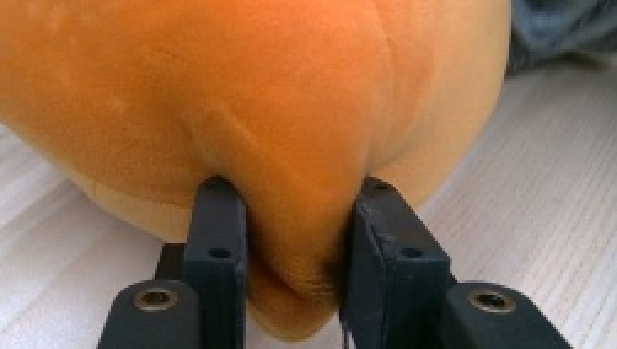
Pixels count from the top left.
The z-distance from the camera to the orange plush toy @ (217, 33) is 8.9 cm.
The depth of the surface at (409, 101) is 9.4 cm.
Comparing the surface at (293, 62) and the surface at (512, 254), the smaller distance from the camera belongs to the surface at (293, 62).
